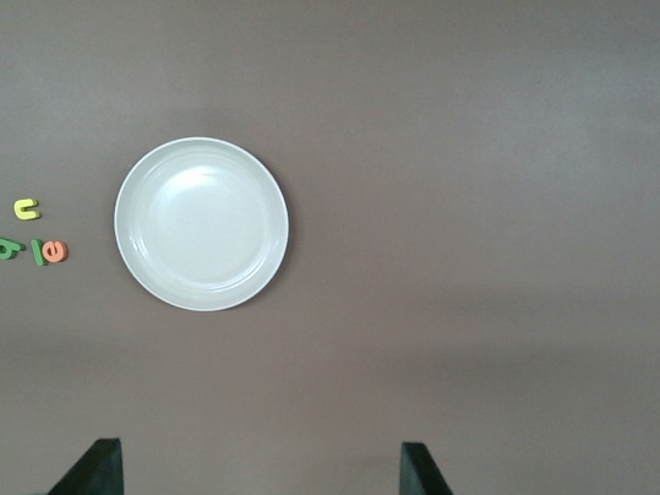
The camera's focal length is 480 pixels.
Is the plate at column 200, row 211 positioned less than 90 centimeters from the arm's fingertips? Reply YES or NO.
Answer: YES.
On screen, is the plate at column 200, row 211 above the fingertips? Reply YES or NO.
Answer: YES.
